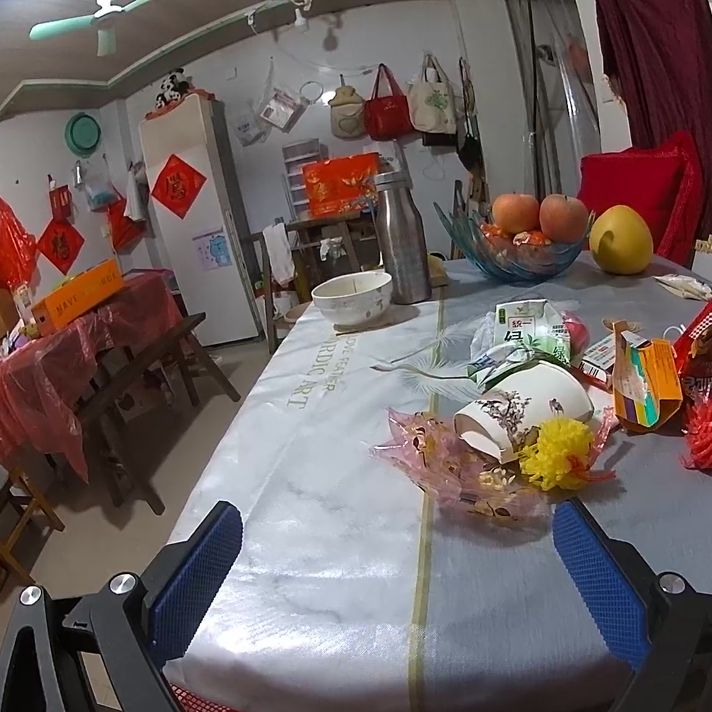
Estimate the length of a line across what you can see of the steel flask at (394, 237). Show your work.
Real size ~ 7.0 cm
Edges: (377, 241), (424, 232)
Size in pixels = sqrt((424 - 377)**2 + (241 - 232)**2) = 48 px
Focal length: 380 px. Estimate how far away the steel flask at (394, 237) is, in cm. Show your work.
Depth = focal length * real size / size in pixels = 380 * 7.0 / 48 = 55.4 cm
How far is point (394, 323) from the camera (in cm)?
51.1
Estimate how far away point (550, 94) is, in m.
1.657
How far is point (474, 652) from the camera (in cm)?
15.0
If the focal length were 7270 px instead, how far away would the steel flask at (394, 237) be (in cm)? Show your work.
Depth = focal length * real size / size in pixels = 7270 * 7.0 / 48 = 1060.2 cm
